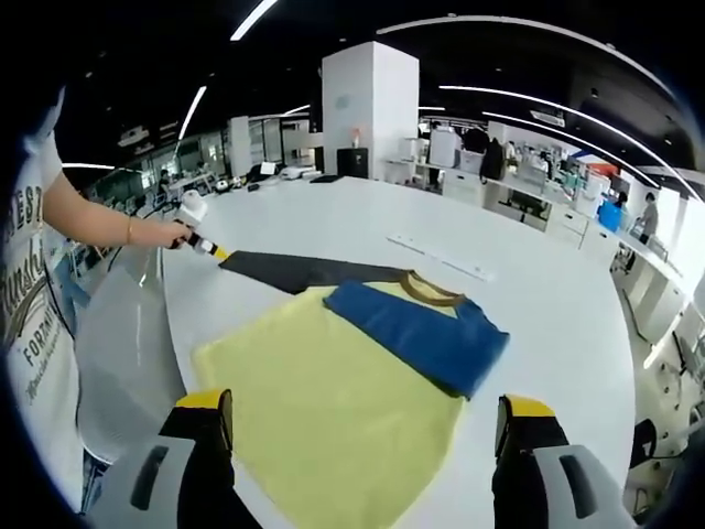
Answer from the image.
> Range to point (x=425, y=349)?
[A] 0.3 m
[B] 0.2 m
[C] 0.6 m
[A] 0.3 m
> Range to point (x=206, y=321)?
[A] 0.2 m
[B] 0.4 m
[B] 0.4 m
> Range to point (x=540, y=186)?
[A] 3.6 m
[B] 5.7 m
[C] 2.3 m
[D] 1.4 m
[C] 2.3 m
